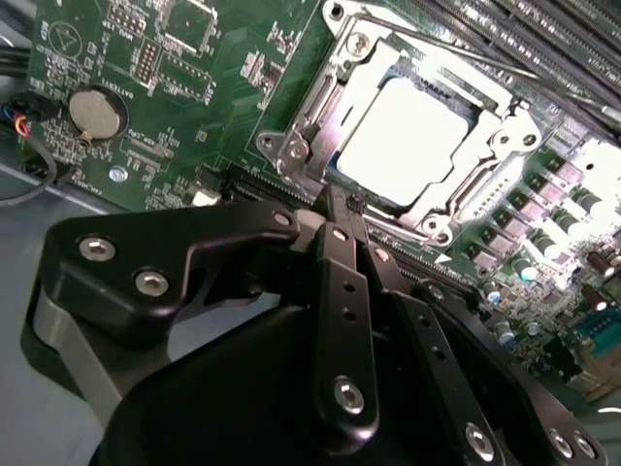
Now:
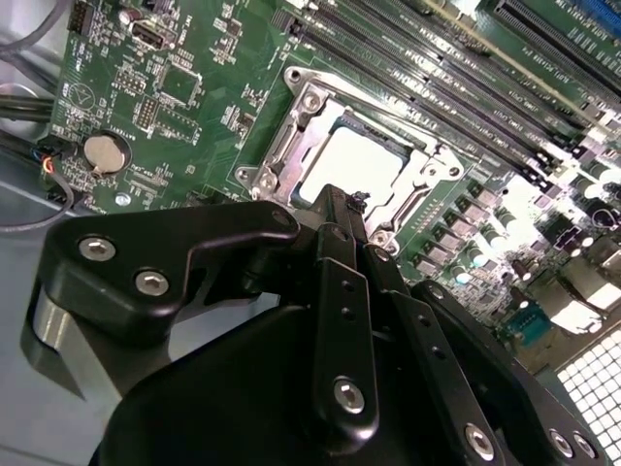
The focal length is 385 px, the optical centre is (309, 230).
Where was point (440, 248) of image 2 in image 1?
[503, 236]
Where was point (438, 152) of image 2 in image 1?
[512, 114]
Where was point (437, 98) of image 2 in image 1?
[516, 42]
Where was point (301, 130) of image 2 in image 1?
[342, 83]
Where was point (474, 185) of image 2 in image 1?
[552, 158]
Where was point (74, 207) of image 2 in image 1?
[57, 182]
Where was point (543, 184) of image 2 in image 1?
out of view
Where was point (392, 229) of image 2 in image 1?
[447, 213]
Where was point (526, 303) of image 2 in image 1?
[604, 304]
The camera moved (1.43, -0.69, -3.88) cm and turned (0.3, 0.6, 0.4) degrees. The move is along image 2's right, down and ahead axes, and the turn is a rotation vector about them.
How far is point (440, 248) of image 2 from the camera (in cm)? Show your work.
In image 1: (503, 236)
Lens distortion: small
With the camera's turn undone = (503, 236) rotated by (-0.3, -0.6, -0.4) degrees = (498, 237)
Disparity in x = 498 - 440 = 58 px
Pixels from centre = 498 - 309 = 189 px
Depth = (focal length * move right - pixels from centre * move ahead) / disparity = (385 * 1.43 - 189 * (-3.88)) / 58 = (550.55 - (-733.32)) / 58 = 1283.87 / 58 = 22.1 cm
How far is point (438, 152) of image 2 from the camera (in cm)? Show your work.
In image 1: (512, 114)
Lens distortion: small
With the camera's turn undone = (512, 114) rotated by (-0.3, -0.6, -0.4) degrees = (506, 115)
Disparity in x = 506 - 438 = 68 px
Pixels from centre = 506 - 309 = 197 px
Depth = (focal length * move right - pixels from centre * move ahead) / disparity = (385 * 1.43 - 197 * (-3.88)) / 68 = (550.55 - (-764.36)) / 68 = 1314.91 / 68 = 19.3 cm
